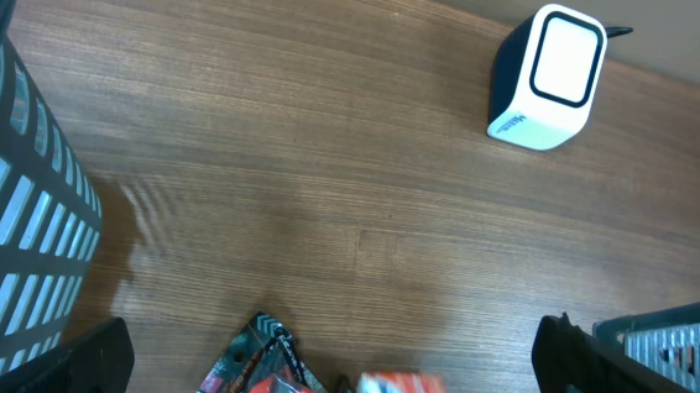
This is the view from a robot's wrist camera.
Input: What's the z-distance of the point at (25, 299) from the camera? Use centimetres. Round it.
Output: Approximately 17 centimeters.
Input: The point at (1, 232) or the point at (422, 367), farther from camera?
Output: The point at (422, 367).
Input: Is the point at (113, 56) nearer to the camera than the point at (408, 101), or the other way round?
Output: The point at (113, 56).
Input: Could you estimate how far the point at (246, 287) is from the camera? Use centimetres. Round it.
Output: Approximately 34 centimeters.
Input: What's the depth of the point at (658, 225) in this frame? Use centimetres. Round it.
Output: Approximately 50 centimeters.
